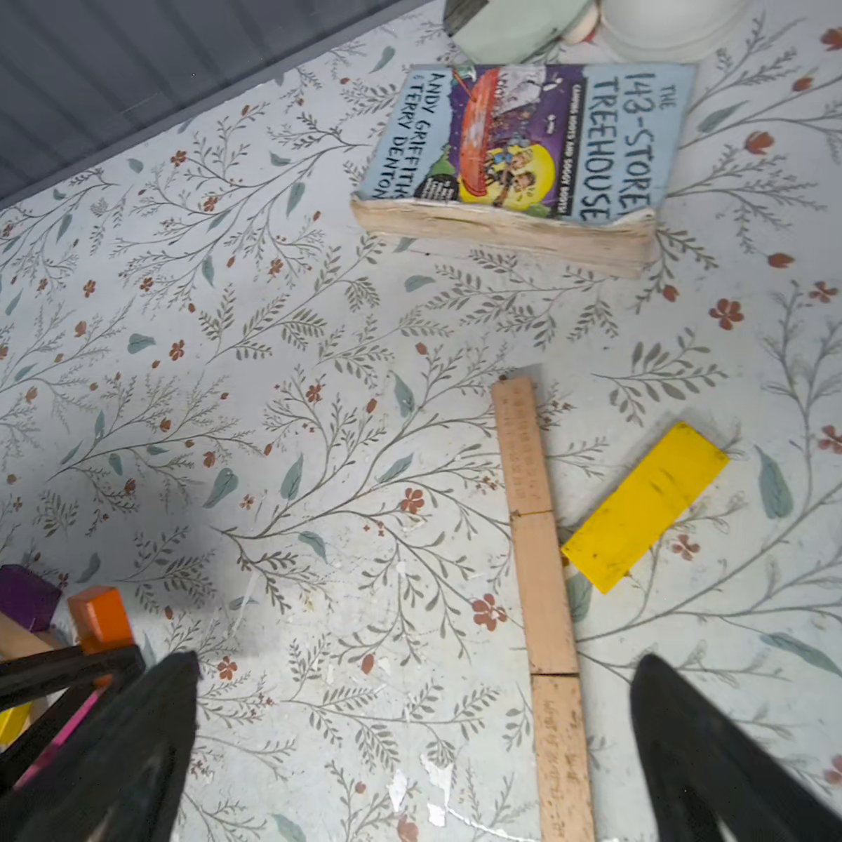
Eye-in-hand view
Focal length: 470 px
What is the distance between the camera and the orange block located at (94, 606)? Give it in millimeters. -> 230 mm.
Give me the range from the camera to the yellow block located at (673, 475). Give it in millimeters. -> 244 mm.
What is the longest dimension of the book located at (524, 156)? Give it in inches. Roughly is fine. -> 8 in.
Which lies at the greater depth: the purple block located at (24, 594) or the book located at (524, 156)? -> The purple block.
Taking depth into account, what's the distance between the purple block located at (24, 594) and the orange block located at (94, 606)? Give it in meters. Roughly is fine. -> 0.21 m.
